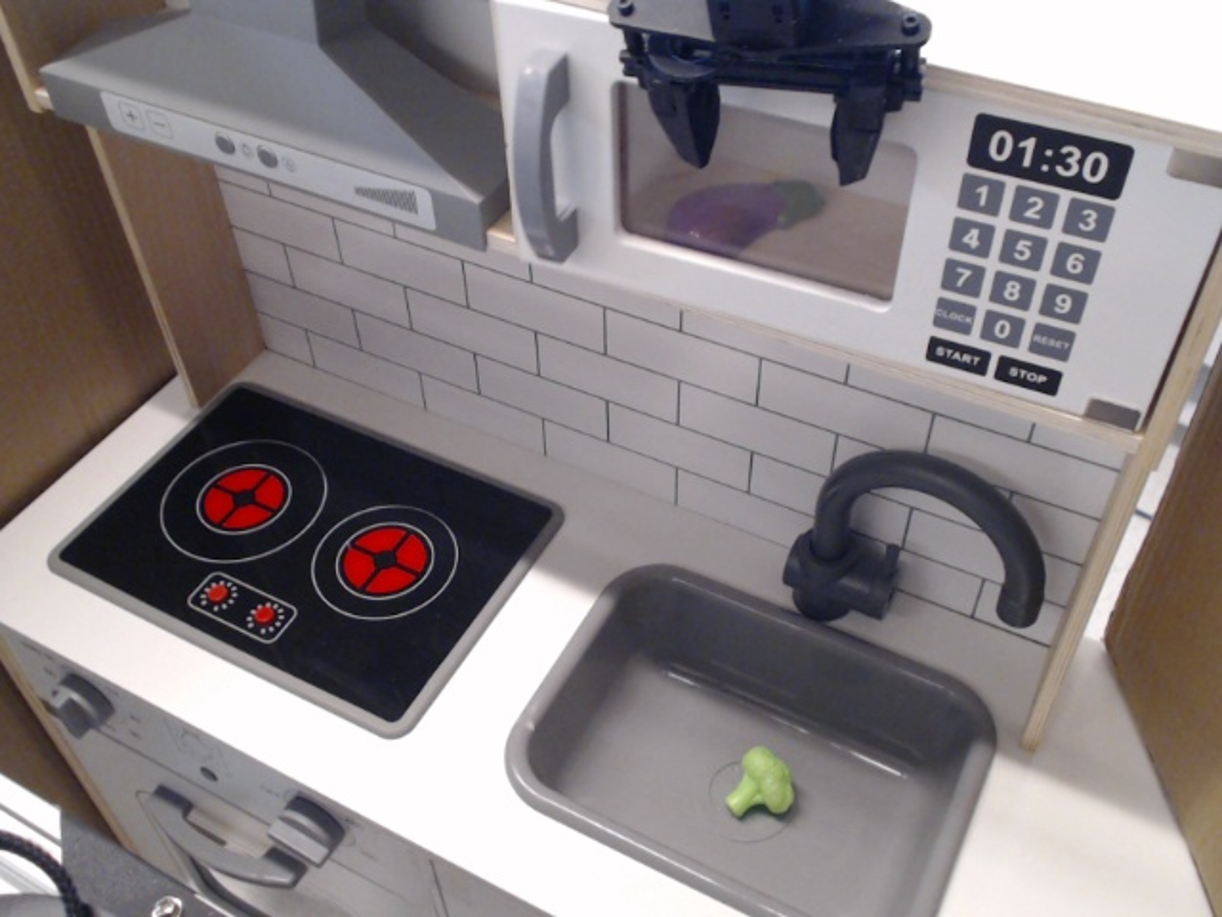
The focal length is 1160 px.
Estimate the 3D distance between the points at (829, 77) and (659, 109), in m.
0.06
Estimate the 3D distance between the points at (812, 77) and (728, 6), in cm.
4.4
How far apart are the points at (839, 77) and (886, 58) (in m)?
0.02
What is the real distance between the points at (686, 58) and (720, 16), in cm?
3.7
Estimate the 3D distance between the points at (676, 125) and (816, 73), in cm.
5.3
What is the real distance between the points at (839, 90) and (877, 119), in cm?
1.7
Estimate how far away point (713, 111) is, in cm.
43.1
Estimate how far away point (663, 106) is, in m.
0.40
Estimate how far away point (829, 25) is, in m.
0.36
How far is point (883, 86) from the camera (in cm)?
36.7
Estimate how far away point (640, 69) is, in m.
0.40
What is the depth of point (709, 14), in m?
0.37
